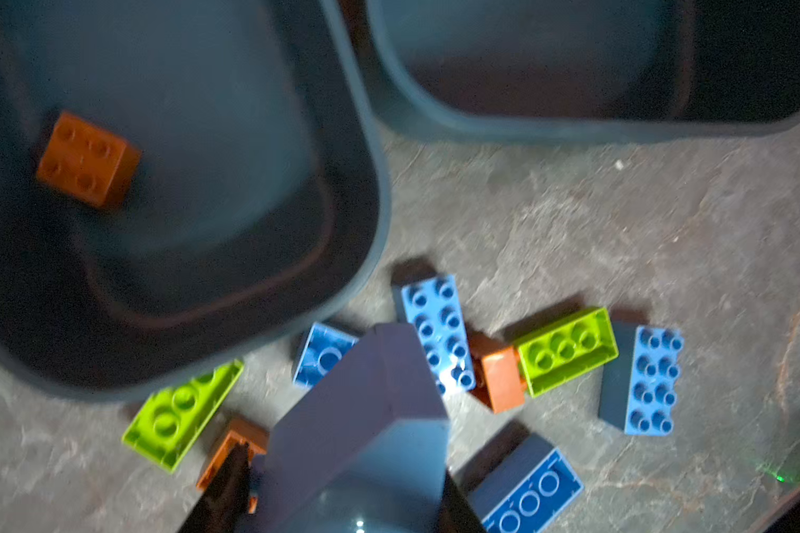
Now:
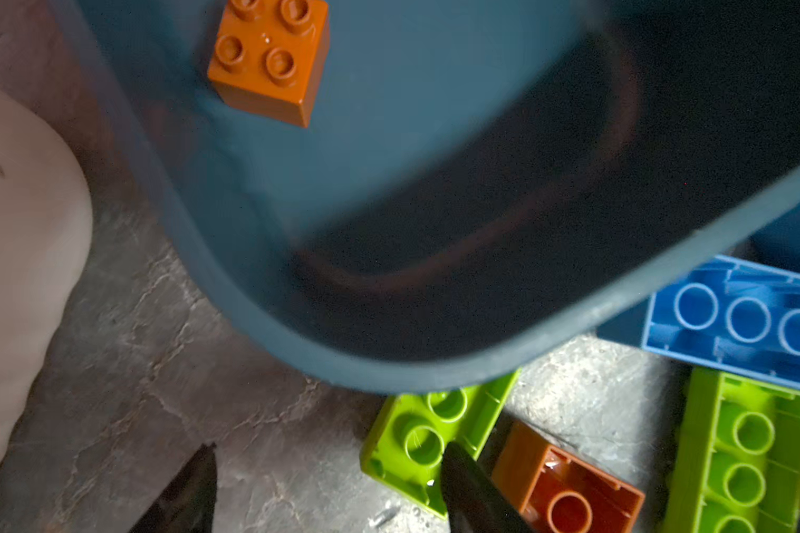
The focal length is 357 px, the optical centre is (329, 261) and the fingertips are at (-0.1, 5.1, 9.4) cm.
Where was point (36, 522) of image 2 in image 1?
out of view
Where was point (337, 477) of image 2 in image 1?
[115, 443]
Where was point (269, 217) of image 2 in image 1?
[76, 268]
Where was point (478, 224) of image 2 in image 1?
[228, 290]
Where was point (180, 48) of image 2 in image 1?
[23, 141]
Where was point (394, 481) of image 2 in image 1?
[146, 448]
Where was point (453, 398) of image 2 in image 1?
[188, 397]
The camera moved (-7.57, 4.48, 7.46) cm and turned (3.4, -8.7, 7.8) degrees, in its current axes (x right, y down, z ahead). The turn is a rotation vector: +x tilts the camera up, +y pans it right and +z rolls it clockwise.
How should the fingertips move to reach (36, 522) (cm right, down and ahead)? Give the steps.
In image 1: out of view, so can't triangulate
Depth by eye: about 13.0 cm
Right of the camera: about -10.7 cm
Down from the camera: about 8.9 cm
From the fingertips = (right, down, depth) - fingertips = (-10.7, 8.9, 13.0) - (-0.1, 5.1, 9.4) = (-10.6, 3.8, 3.6) cm
Between the fingers? no
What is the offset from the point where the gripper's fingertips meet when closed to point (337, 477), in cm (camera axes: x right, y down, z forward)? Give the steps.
In image 1: (115, 443)
Lens distortion: small
Without the rotation = (115, 443) rotated by (-3.4, 8.7, -7.8) degrees = (203, 480)
Shift in x = 203 - 337 = -134 px
Pixels from centre = 203 - 329 = -126 px
Depth = (focal length * move right - pixels from centre * move ahead) / shift = (357 * (-7.57) - (-126) * 7.46) / (-134) = (-2702.49 - (-939.96)) / (-134) = -1762.53 / (-134) = 13.2 cm
Right of the camera: about 0.3 cm
Down from the camera: about 7.5 cm
From the fingertips = (right, down, depth) - fingertips = (0.3, 7.5, 13.2) - (-0.1, 5.1, 9.4) = (0.4, 2.4, 3.8) cm
Between the fingers? no
